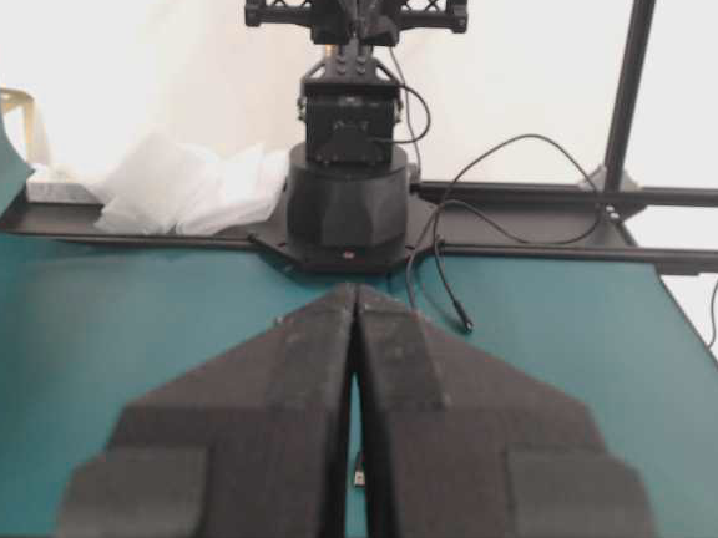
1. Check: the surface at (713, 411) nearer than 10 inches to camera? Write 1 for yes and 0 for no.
0
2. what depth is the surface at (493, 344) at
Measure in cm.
64.1 centimeters
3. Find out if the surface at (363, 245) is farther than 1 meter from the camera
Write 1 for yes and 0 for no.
0
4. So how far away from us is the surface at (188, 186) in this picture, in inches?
33.1 inches
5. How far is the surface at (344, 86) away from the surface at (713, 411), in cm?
41.4 centimeters
